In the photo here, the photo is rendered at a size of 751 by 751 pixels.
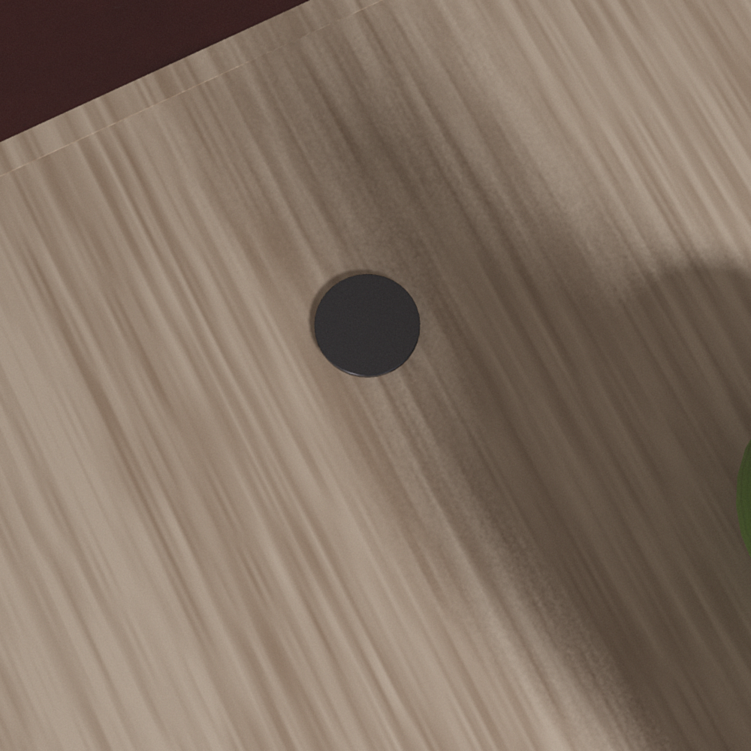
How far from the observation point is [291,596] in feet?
1.18

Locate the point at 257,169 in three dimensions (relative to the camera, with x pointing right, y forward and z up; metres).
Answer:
(-0.029, 0.386, 0.051)

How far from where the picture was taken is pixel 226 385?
37.3 centimetres

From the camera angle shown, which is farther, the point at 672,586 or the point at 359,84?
the point at 359,84

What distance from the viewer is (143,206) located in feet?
1.26

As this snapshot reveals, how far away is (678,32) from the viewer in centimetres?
39.5

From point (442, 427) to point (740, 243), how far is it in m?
0.09

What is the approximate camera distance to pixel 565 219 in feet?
1.26

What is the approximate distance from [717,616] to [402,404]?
87mm

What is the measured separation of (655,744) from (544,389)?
8.5 centimetres

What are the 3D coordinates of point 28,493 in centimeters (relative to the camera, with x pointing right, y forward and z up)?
(-8.1, 36.7, -2.7)

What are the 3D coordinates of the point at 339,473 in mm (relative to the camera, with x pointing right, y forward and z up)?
(-8, 368, -23)

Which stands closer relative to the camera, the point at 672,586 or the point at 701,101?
the point at 672,586

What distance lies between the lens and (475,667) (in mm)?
357

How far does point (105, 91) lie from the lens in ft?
3.56

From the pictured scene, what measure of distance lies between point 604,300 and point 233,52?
111 mm

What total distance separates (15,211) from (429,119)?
10.4cm

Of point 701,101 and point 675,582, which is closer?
point 675,582

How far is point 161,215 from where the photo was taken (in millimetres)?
383

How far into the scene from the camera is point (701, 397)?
372 mm

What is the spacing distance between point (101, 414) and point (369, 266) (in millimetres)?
73
